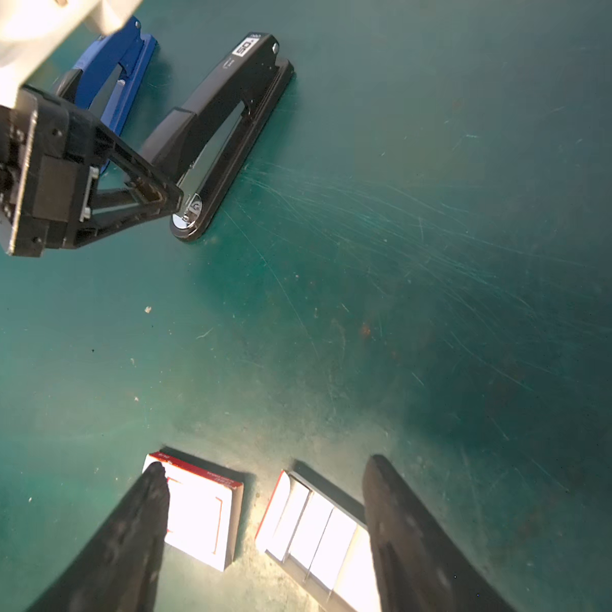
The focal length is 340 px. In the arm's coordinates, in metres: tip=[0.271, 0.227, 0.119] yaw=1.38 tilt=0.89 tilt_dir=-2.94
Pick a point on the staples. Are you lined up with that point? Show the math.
Staples: pixel (318, 534)
Going straight down, the gripper lands at: (341, 442)
Error right in the image ≈ -0.014 m
Error up in the image ≈ -0.041 m
Image right, in the arm's axes = (cos(yaw), sin(yaw)) = (cos(1.38), sin(1.38)) = (0.190, 0.982)
Image up, in the arm's axes = (-sin(yaw), cos(yaw)) = (-0.982, 0.190)
Move = error right · image right + error up · image up = -0.014 · (0.190, 0.982) + (-0.041) · (-0.982, 0.190) = (0.038, -0.022) m
New position = tip + move = (0.271, 0.227) + (0.038, -0.022) = (0.309, 0.205) m
Distance to move = √(0.038² + (-0.022)²) = 0.044 m
Lined up (within 0.02 m)? 0.044 ≥ 0.02, so no
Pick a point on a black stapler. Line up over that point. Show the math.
Black stapler: pixel (222, 111)
Going straight down, the gripper lands at: (341, 442)
Error right in the image ≈ -0.055 m
Error up in the image ≈ 0.197 m
Image right, in the arm's axes = (cos(yaw), sin(yaw)) = (cos(1.38), sin(1.38)) = (0.190, 0.982)
Image up, in the arm's axes = (-sin(yaw), cos(yaw)) = (-0.982, 0.190)
Move = error right · image right + error up · image up = -0.055 · (0.190, 0.982) + 0.197 · (-0.982, 0.190) = (-0.204, -0.017) m
New position = tip + move = (0.271, 0.227) + (-0.204, -0.017) = (0.067, 0.210) m
Distance to move = √((-0.204)² + (-0.017)²) = 0.205 m
Lined up before moving (within 0.02 m)? 0.205 ≥ 0.02, so no
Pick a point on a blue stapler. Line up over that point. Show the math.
Blue stapler: pixel (105, 72)
Going straight down, the gripper lands at: (341, 442)
Error right in the image ≈ -0.189 m
Error up in the image ≈ 0.300 m
Image right, in the arm's axes = (cos(yaw), sin(yaw)) = (cos(1.38), sin(1.38)) = (0.190, 0.982)
Image up, in the arm's axes = (-sin(yaw), cos(yaw)) = (-0.982, 0.190)
Move = error right · image right + error up · image up = -0.189 · (0.190, 0.982) + 0.300 · (-0.982, 0.190) = (-0.331, -0.129) m
New position = tip + move = (0.271, 0.227) + (-0.331, -0.129) = (-0.060, 0.098) m
Distance to move = √((-0.331)² + (-0.129)²) = 0.355 m
Lined up before moving (within 0.02 m)? 0.355 ≥ 0.02, so no
